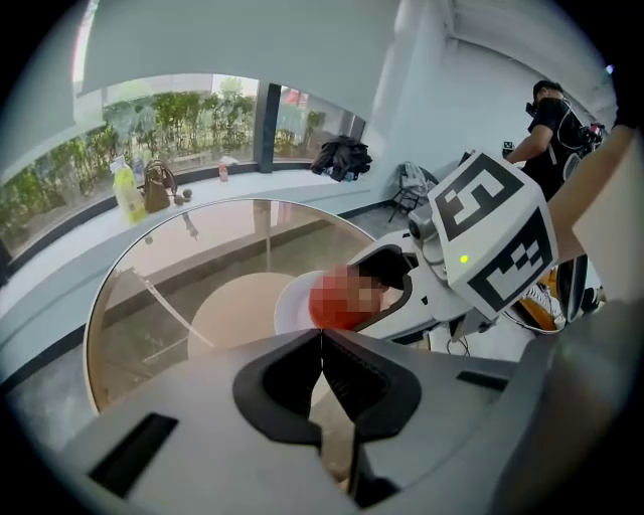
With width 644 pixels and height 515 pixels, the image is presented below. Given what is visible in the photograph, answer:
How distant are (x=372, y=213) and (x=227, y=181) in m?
1.579

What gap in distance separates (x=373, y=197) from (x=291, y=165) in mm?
1065

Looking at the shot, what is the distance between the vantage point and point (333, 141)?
3.497 ft

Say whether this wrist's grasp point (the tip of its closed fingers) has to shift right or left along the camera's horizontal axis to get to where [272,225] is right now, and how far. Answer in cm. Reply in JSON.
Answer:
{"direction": "left", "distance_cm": 16.7}

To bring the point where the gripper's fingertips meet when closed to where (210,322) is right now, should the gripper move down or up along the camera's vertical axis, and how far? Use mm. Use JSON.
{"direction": "down", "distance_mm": 120}

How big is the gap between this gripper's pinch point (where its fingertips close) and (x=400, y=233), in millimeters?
133

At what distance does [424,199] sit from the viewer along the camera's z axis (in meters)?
1.599

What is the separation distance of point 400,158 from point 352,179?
100.9 centimetres

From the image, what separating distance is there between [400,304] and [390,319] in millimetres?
15

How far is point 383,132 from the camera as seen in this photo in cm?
109.8

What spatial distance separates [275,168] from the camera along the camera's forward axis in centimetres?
91.5

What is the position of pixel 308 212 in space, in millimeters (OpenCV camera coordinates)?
(-45, -139, 463)

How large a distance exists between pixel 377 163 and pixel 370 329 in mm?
1577

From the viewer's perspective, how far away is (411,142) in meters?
1.483

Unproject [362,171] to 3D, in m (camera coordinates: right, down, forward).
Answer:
(0.356, -0.764, 1.225)

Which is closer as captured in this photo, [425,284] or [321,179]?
[425,284]

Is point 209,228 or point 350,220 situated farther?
point 350,220

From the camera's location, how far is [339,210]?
128.4cm

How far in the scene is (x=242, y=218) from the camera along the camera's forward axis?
41.0 cm

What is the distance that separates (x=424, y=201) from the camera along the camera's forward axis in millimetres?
1746

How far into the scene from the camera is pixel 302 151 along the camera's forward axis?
1080 millimetres

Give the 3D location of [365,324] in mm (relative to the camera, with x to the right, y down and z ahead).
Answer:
(40, 63, 133)

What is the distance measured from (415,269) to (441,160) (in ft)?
7.994

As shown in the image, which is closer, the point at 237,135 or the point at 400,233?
the point at 400,233

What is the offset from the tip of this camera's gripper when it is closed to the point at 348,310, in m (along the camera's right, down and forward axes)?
(0.018, 0.000, 0.037)

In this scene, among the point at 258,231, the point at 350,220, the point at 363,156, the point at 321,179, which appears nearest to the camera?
the point at 258,231

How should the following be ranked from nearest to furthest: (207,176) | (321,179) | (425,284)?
(425,284) < (207,176) < (321,179)
